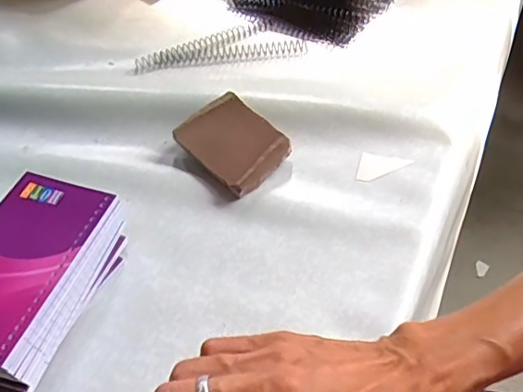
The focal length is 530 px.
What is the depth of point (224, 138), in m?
0.445
